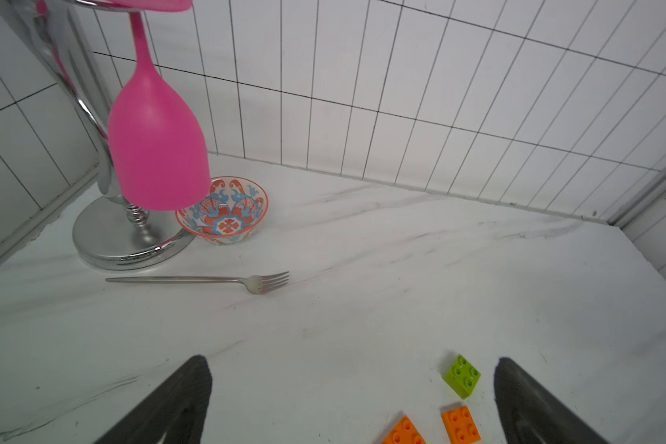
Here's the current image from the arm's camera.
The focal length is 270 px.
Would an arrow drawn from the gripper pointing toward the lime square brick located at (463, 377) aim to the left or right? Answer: right
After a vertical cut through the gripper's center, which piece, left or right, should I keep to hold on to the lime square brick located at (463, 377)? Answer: right
